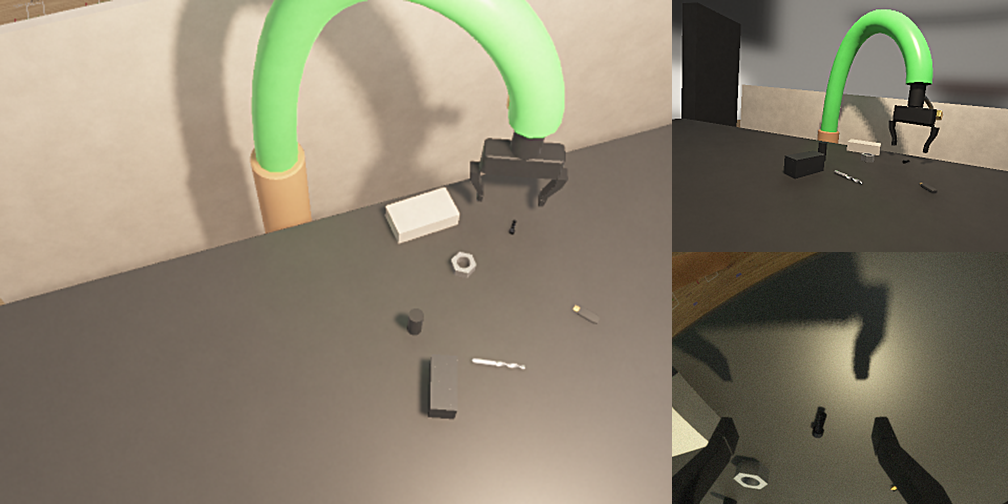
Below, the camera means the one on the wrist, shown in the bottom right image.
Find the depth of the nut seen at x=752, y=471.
Its depth is about 196 millimeters.
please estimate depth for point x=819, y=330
131 millimeters from the camera.
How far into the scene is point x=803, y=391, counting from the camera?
Maybe 157 millimeters.
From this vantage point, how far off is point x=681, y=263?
Looks like 392 millimeters.
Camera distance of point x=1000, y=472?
Looks like 308 millimeters.
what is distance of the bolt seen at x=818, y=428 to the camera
Approximately 171 millimeters.
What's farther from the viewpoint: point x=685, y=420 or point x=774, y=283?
Point x=685, y=420, by depth.
